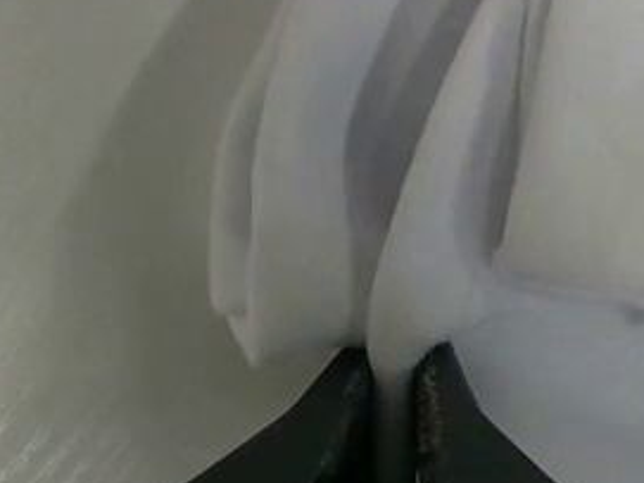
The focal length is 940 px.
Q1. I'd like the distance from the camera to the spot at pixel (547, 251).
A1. 15.2 centimetres

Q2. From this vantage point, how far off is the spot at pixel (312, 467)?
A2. 9.0 centimetres

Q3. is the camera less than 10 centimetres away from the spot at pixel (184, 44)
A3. No

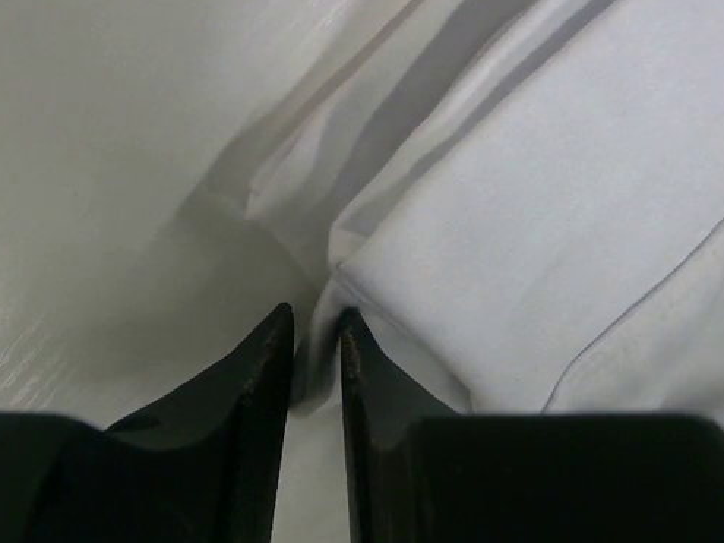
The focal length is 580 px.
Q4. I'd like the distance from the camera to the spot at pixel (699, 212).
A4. 19.1 centimetres

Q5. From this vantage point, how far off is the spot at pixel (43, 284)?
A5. 12.0 centimetres

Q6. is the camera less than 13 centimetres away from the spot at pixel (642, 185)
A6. No

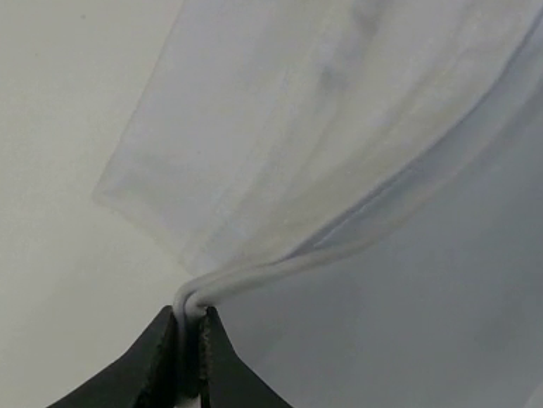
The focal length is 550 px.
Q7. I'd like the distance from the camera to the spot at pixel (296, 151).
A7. 23.8 centimetres

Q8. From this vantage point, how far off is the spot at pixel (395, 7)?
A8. 22.2 centimetres

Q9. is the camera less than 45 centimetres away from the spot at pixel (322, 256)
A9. Yes

